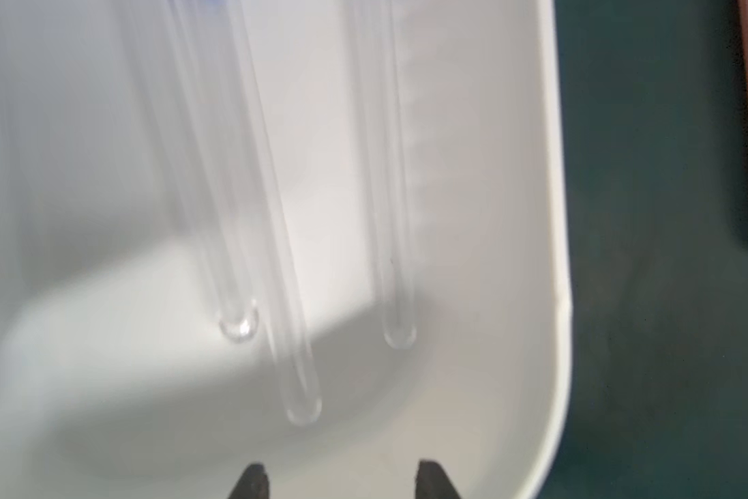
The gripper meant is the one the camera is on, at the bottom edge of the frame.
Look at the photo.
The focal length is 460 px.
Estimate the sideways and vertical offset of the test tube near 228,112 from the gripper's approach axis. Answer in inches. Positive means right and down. -1.5, -2.1
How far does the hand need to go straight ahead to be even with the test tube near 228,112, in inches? 3.7
